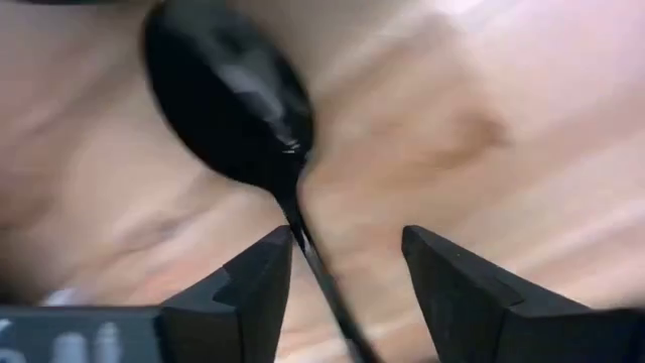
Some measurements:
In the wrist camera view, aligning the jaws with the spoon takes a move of 40 mm to the left and 48 mm up.
